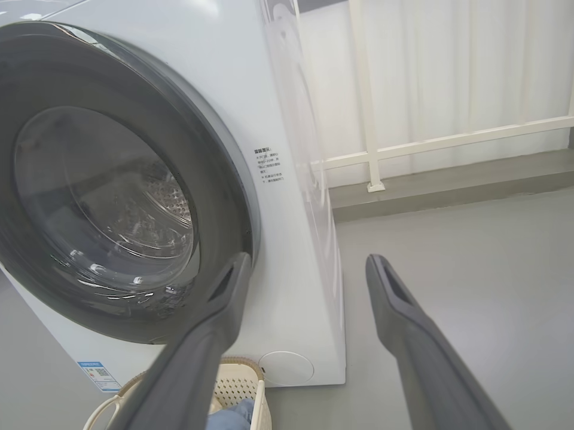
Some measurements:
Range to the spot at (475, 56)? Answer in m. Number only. 1.093
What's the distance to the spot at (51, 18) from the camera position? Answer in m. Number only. 0.363
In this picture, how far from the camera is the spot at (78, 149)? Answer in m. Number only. 0.449
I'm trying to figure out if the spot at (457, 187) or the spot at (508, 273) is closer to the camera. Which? spot at (508, 273)
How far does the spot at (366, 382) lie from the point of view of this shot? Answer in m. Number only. 0.575
